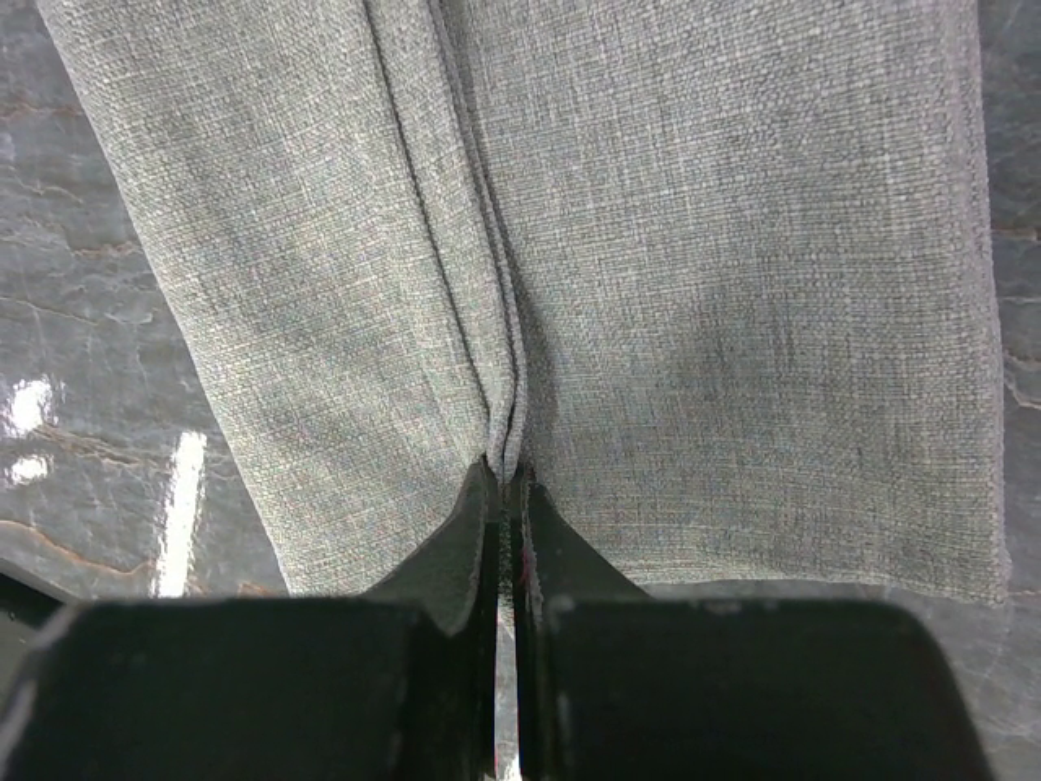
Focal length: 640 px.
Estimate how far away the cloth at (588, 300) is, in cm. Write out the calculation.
True size ~ 16.4 cm
Endpoints: (169, 300), (994, 300)
Apparent size = 994 - 169 = 825 px
Distance from the camera = focal length * true size / apparent size = 640 * 16.4 / 825 = 12.7 cm
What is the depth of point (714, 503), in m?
0.137
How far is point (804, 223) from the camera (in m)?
0.115
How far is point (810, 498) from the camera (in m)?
0.130
